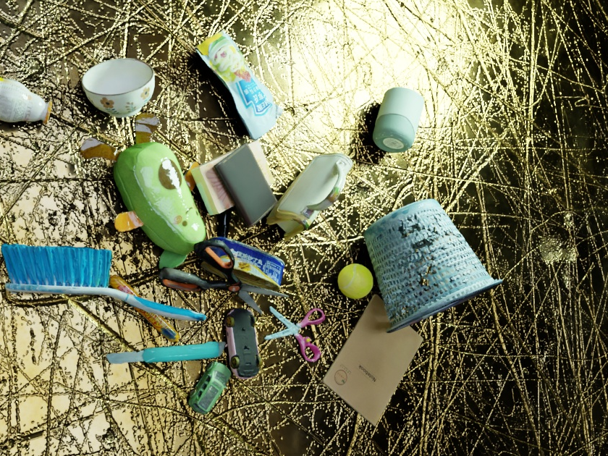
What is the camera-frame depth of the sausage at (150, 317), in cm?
107.7
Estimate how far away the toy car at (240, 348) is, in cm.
114.1
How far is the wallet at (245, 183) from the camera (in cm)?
113.2
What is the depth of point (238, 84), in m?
1.163
